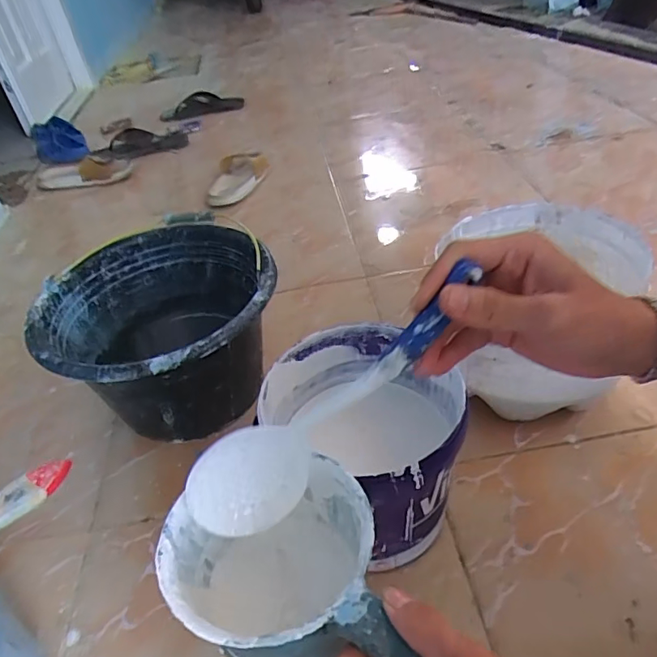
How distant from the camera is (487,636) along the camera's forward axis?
18.64 inches

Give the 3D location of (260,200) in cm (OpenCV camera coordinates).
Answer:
(-15.2, -28.7, 116.1)

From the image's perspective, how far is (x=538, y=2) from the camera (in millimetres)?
2370

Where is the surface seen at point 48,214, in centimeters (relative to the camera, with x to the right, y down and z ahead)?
(-68.5, -27.9, 126.2)

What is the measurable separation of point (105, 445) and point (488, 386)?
50.8cm

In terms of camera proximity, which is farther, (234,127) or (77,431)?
(234,127)

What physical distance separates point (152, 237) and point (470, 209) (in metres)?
0.68

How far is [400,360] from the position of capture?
1.031 ft

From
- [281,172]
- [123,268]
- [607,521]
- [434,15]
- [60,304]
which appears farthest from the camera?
[434,15]

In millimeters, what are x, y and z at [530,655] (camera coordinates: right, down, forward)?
(180, 291, 459)

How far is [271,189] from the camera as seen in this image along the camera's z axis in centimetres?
121.1

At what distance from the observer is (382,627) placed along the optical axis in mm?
291

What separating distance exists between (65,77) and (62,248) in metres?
1.27

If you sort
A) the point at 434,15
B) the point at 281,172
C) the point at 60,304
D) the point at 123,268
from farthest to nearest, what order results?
1. the point at 434,15
2. the point at 281,172
3. the point at 123,268
4. the point at 60,304

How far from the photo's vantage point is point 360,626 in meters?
0.29

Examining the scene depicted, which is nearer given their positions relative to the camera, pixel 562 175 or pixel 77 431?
pixel 77 431

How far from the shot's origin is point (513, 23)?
7.667 ft

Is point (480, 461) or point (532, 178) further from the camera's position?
point (532, 178)

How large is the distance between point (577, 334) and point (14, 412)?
788 mm

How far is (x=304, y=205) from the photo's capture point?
1134 mm

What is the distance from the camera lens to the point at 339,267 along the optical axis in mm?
953

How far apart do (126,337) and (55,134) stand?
113.8cm

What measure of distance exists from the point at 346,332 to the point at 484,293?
256 millimetres
